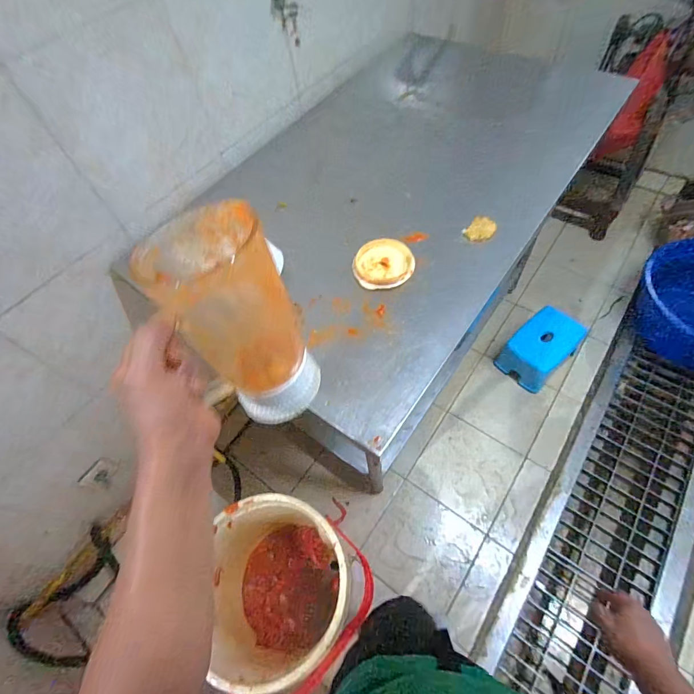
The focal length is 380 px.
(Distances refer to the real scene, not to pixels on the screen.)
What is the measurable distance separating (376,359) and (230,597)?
2.821ft

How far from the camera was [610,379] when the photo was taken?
1502 millimetres

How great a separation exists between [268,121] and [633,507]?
1.687 metres

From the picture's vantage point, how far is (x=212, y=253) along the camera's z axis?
0.394 meters

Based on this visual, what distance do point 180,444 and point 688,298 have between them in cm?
184.6

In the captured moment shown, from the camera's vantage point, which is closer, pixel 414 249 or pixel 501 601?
pixel 414 249

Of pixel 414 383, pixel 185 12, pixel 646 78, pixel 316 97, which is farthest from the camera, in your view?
pixel 646 78

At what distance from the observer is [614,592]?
1197mm

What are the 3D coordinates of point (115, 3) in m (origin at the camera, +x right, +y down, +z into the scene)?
(-0.402, -0.596, 0.658)

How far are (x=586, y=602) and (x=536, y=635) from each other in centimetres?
20.3

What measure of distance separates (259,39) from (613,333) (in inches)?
62.79

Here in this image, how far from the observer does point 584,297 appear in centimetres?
167.4

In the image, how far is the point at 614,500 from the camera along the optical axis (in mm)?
1334

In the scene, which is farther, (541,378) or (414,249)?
(541,378)

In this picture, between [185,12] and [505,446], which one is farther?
[505,446]

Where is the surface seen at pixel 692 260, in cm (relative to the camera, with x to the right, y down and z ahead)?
(129.8, -32.5, 142.9)

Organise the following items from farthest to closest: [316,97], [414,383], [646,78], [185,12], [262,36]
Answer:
[646,78]
[316,97]
[262,36]
[185,12]
[414,383]

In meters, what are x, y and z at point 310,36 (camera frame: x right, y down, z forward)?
(-0.093, -0.795, 0.971)

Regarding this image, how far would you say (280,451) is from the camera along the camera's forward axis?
140.4 centimetres

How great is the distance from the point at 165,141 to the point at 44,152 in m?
0.228

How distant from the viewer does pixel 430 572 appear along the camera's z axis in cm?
122.6

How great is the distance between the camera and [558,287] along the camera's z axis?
1.740 meters

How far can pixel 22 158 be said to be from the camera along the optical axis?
653 millimetres
